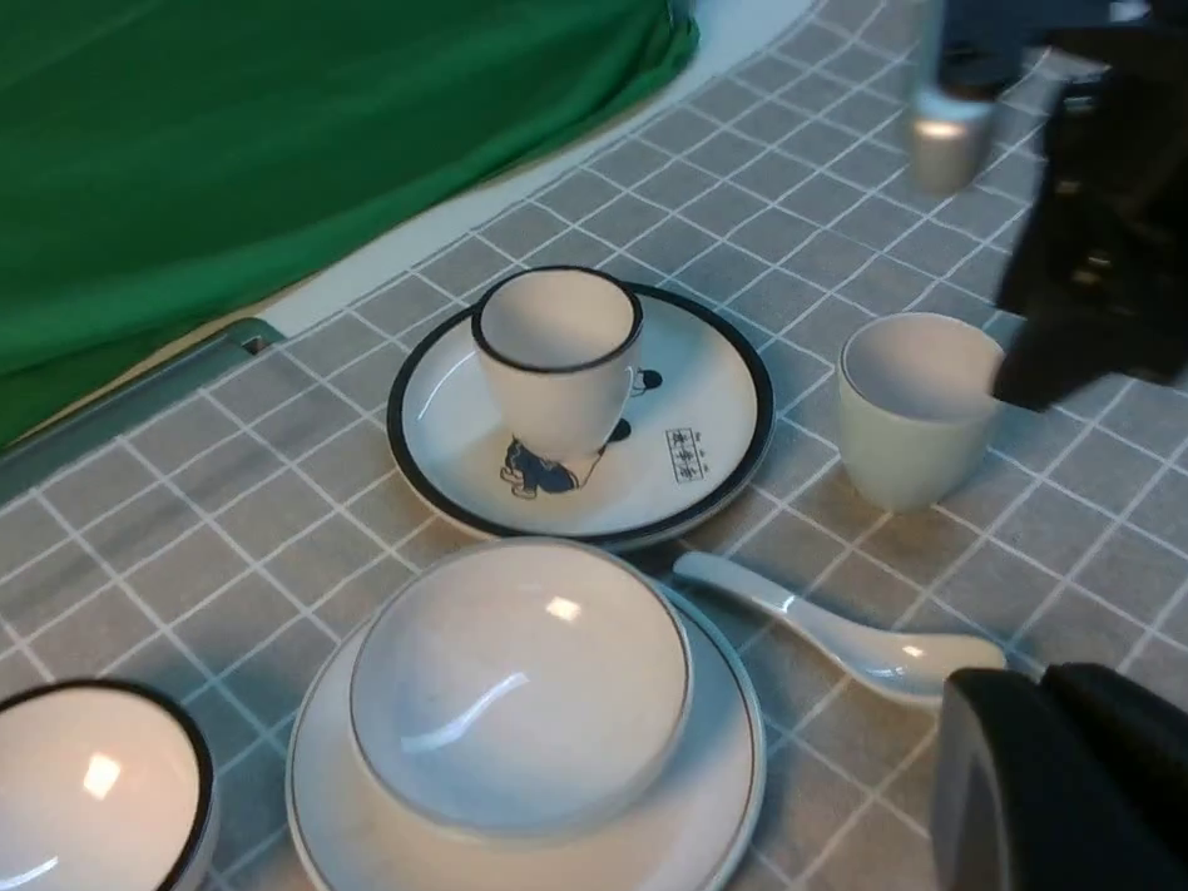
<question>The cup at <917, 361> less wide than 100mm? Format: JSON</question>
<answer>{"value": true}</answer>
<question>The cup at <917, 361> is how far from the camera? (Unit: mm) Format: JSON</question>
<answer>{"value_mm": 519}</answer>
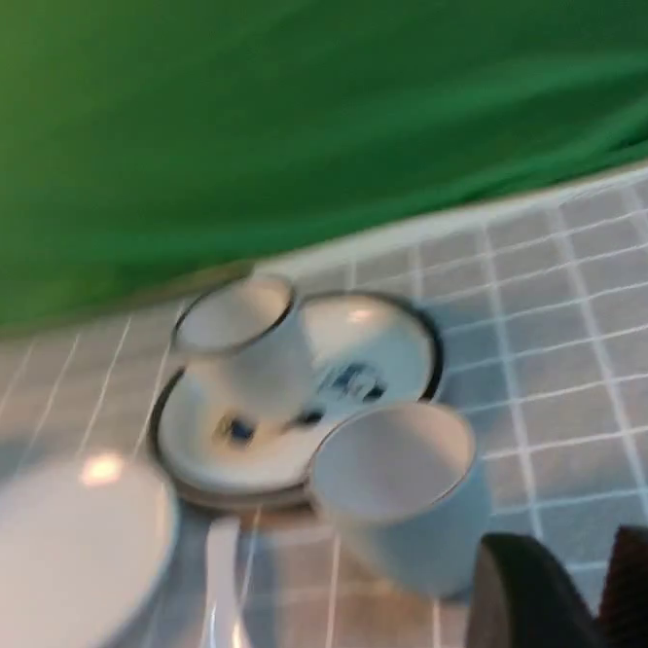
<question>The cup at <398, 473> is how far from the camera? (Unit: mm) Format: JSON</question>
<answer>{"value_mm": 404}</answer>
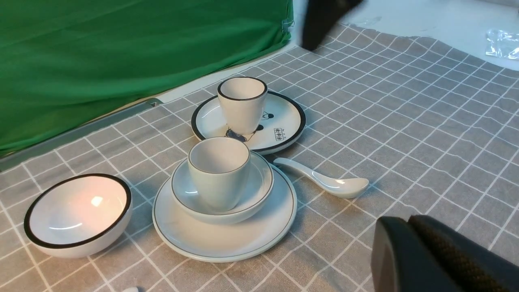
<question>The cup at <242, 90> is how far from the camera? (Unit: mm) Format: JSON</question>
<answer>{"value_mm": 583}</answer>
